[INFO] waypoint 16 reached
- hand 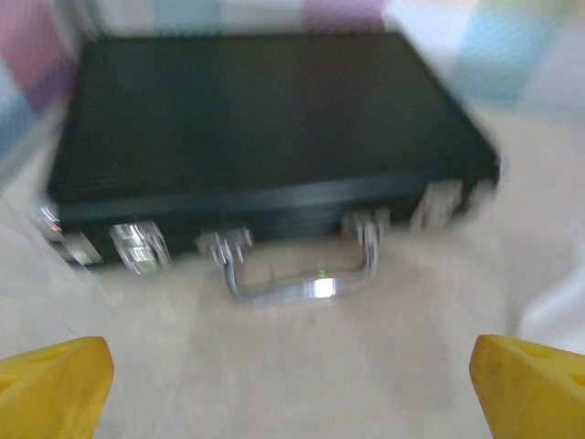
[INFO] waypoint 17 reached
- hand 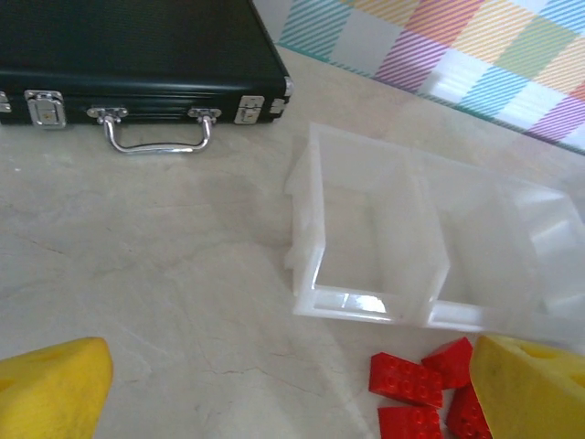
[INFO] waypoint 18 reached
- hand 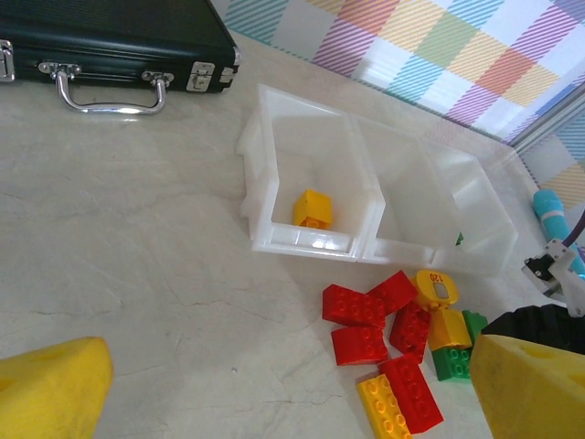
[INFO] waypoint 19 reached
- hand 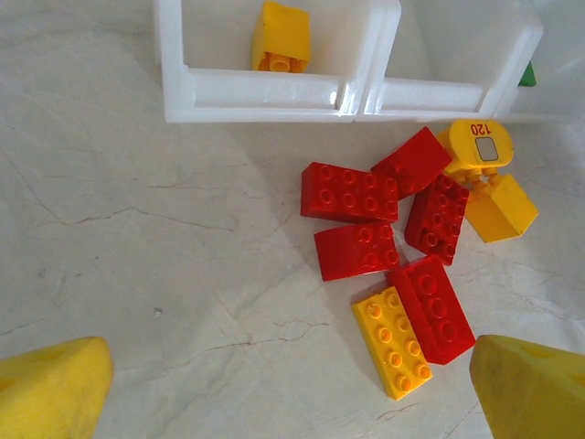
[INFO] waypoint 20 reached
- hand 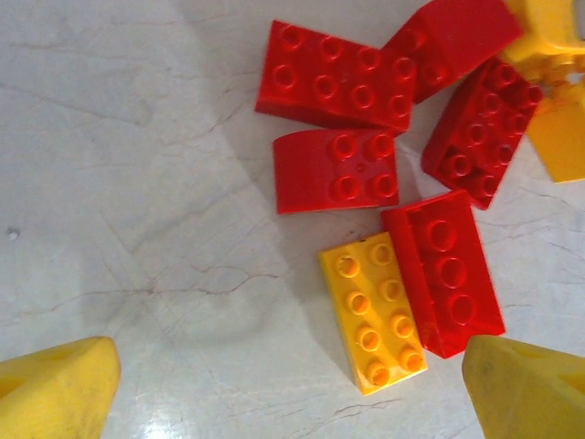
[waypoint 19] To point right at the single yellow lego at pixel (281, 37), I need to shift 0.4 cm left and 7.7 cm up.
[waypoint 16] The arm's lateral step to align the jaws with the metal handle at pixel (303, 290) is 1.0 cm right.
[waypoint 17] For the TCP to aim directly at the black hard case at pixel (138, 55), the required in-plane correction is 14.4 cm left and 6.5 cm up.
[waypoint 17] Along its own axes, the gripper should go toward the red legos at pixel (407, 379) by 10.5 cm right and 19.0 cm down.
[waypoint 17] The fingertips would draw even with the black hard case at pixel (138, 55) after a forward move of 31.1 cm.
